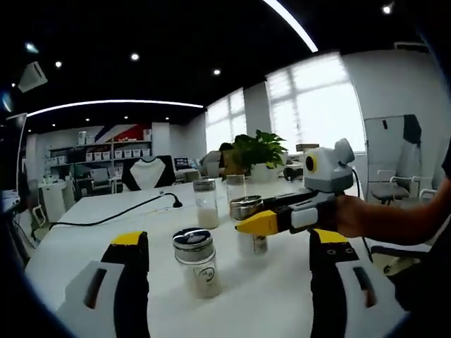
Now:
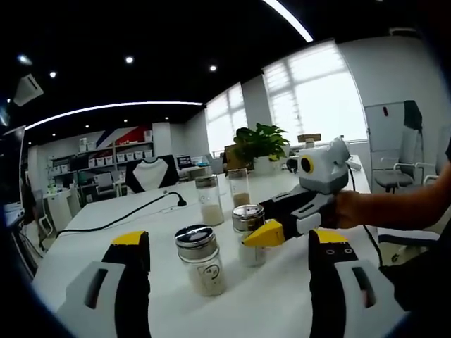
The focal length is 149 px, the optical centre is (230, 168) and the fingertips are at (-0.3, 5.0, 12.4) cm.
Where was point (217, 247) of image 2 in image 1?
[213, 250]
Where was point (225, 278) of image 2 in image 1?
[220, 281]
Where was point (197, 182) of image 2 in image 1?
[195, 185]
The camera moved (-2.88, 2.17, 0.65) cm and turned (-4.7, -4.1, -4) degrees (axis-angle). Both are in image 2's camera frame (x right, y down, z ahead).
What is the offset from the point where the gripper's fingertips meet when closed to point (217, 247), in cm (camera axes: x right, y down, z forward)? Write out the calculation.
Match in image 1: (213, 250)
Lens distortion: too large to triangulate
Estimated depth ≈ 14.6 cm
Right of the camera ≈ -1.4 cm
Down from the camera ≈ 8.7 cm
From the fingertips = (right, down, depth) − fingertips = (-1.4, 8.7, 14.6) − (-0.3, 5.0, 12.4) = (-1.1, 3.7, 2.2) cm
Is that point where the fingertips would close? no
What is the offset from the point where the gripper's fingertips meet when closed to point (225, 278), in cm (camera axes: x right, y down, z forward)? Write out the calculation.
Match in image 1: (220, 281)
Lens distortion: too large to triangulate
Estimated depth ≈ 16.5 cm
Right of the camera ≈ -0.6 cm
Down from the camera ≈ 15.3 cm
From the fingertips = (right, down, depth) − fingertips = (-0.6, 15.3, 16.5) − (-0.3, 5.0, 12.4) = (-0.3, 10.3, 4.1) cm
Is that point where the fingertips would close? no
